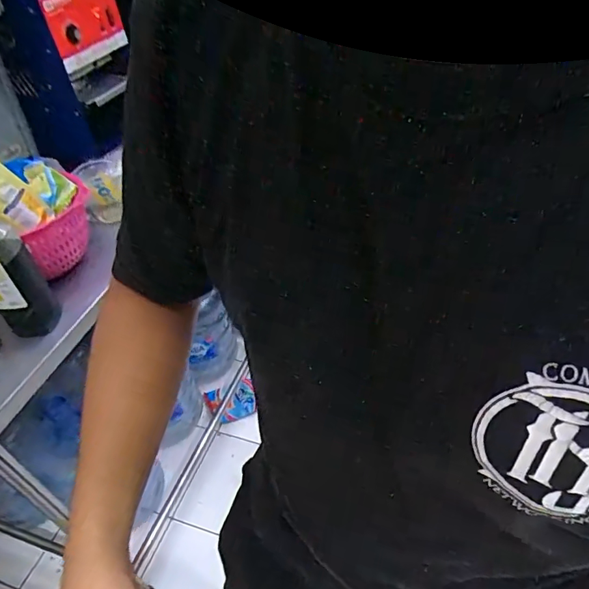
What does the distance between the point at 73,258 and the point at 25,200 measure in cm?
10.8

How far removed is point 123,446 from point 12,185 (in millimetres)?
509

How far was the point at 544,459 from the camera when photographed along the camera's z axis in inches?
6.91

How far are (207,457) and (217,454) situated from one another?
0.03 metres

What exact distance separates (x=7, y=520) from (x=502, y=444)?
1381 millimetres

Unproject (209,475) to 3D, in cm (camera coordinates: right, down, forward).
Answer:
(-24.2, 52.3, 132.3)

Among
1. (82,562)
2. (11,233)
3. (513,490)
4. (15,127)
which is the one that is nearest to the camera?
(513,490)

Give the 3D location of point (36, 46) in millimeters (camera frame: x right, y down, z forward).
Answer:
(-447, -424, 865)

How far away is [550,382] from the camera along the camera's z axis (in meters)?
0.16

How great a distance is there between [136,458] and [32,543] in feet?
3.68

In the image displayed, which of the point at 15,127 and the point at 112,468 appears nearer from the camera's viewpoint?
the point at 112,468

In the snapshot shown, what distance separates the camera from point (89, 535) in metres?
0.34

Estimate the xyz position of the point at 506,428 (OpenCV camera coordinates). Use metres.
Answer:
(0.083, 0.053, 0.180)

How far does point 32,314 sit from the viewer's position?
26.92 inches

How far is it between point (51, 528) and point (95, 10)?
1.23 metres

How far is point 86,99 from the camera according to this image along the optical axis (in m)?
0.98

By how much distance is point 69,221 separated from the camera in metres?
0.78

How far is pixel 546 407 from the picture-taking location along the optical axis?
16.7 cm

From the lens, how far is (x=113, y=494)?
1.182ft

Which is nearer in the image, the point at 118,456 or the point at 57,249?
the point at 118,456

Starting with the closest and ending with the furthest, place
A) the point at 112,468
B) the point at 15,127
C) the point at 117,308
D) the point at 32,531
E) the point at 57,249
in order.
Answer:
1. the point at 112,468
2. the point at 117,308
3. the point at 57,249
4. the point at 15,127
5. the point at 32,531

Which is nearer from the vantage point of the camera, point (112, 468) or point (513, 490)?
point (513, 490)

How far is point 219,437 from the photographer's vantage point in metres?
1.39
